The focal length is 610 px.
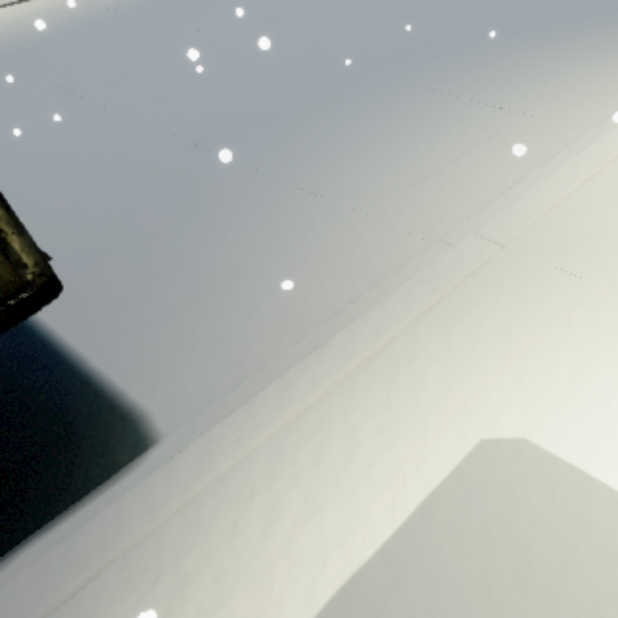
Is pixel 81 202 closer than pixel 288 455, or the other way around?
pixel 288 455

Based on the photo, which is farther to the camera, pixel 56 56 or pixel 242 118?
pixel 56 56

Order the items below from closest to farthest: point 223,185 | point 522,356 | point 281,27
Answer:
point 522,356
point 223,185
point 281,27

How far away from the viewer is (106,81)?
11.0 metres

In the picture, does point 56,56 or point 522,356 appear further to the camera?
point 56,56

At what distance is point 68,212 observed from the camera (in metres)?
7.57

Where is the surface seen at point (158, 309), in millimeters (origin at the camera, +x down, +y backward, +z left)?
(28, -5784, 1270)

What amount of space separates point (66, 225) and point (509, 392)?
5.38 m

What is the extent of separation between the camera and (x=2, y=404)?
518 cm

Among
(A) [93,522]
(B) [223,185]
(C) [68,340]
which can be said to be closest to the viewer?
(A) [93,522]

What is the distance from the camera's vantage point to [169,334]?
18.0ft

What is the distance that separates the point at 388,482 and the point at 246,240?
353 cm

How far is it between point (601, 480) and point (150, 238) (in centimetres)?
511

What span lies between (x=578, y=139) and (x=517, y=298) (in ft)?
10.9

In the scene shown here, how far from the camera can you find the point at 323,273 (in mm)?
5798

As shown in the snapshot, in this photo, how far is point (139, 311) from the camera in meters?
5.84

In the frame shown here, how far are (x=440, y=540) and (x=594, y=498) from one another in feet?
2.97

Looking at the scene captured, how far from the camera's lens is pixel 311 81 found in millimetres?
9763

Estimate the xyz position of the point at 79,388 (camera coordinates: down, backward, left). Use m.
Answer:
(0.64, -5.17, 1.72)

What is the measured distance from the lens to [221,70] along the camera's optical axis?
10733mm

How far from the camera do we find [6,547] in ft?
13.6

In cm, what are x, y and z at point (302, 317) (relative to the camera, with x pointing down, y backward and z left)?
(9, -535, 2)

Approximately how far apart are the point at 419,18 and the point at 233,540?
10.8 metres
